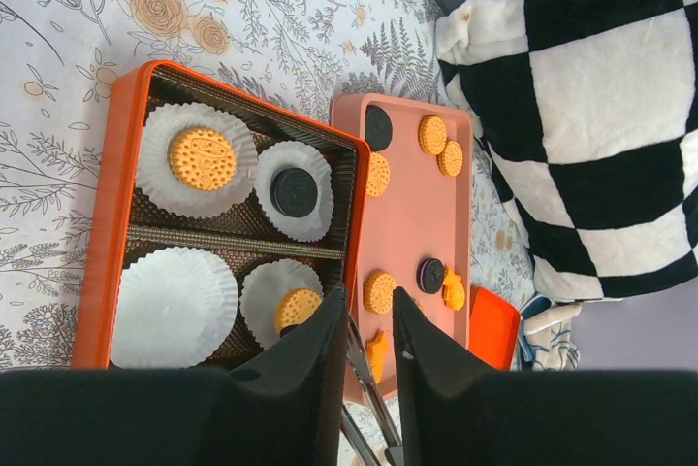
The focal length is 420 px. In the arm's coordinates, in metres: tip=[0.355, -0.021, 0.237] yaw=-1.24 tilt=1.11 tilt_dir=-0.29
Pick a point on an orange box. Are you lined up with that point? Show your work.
Orange box: at (137, 228)
Going straight down, the gripper lands at: (141, 252)
Gap right in the picture: about -0.016 m
Gap up in the picture: about 0.018 m
Picture right, in the arm's axes = (cos(yaw), sin(yaw)) = (cos(-1.24), sin(-1.24)) = (0.325, -0.946)
Picture up, in the arm's axes = (-sin(yaw), cos(yaw)) = (0.946, 0.325)
Move = gap right * picture right + gap up * picture up = -0.016 * (0.325, -0.946) + 0.018 * (0.946, 0.325) = (0.012, 0.021) m
Goal = tip + move = (0.355, -0.021) + (0.012, 0.021) = (0.367, 0.000) m
Distance to move = sqrt(0.012^2 + 0.021^2) = 0.024 m
Lined up (within 0.02 m)? 0.024 >= 0.02, so no
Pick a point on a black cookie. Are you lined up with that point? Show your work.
Black cookie: at (294, 189)
Going straight down, the gripper lands at: (141, 252)
Gap right in the picture: about 0.128 m
Gap up in the picture: about 0.049 m
Picture right, in the arm's axes = (cos(yaw), sin(yaw)) = (cos(-1.24), sin(-1.24)) = (0.325, -0.946)
Picture up, in the arm's axes = (-sin(yaw), cos(yaw)) = (0.946, 0.325)
Move = gap right * picture right + gap up * picture up = 0.128 * (0.325, -0.946) + 0.049 * (0.946, 0.325) = (0.088, -0.105) m
Goal = tip + move = (0.355, -0.021) + (0.088, -0.105) = (0.443, -0.126) m
Distance to move = sqrt(0.088^2 + (-0.105)^2) = 0.137 m
Lined up (within 0.02 m)? 0.137 >= 0.02, so no
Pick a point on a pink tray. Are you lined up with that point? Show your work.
Pink tray: at (416, 218)
Going straight down, the gripper lands at: (141, 252)
Gap right in the picture: about 0.319 m
Gap up in the picture: about 0.021 m
Picture right, in the arm's axes = (cos(yaw), sin(yaw)) = (cos(-1.24), sin(-1.24)) = (0.325, -0.946)
Picture up, in the arm's axes = (-sin(yaw), cos(yaw)) = (0.946, 0.325)
Move = gap right * picture right + gap up * picture up = 0.319 * (0.325, -0.946) + 0.021 * (0.946, 0.325) = (0.124, -0.295) m
Goal = tip + move = (0.355, -0.021) + (0.124, -0.295) = (0.479, -0.316) m
Distance to move = sqrt(0.124^2 + (-0.295)^2) = 0.320 m
Lined up (within 0.02 m)? 0.320 >= 0.02, so no
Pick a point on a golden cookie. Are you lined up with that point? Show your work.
Golden cookie: at (202, 155)
Going straight down, the gripper lands at: (141, 252)
Gap right in the picture: about 0.042 m
Gap up in the picture: about 0.071 m
Picture right, in the arm's axes = (cos(yaw), sin(yaw)) = (cos(-1.24), sin(-1.24)) = (0.325, -0.946)
Picture up, in the arm's axes = (-sin(yaw), cos(yaw)) = (0.946, 0.325)
Move = gap right * picture right + gap up * picture up = 0.042 * (0.325, -0.946) + 0.071 * (0.946, 0.325) = (0.081, -0.017) m
Goal = tip + move = (0.355, -0.021) + (0.081, -0.017) = (0.436, -0.038) m
Distance to move = sqrt(0.081^2 + (-0.017)^2) = 0.083 m
Lined up (within 0.02 m)? 0.083 >= 0.02, so no
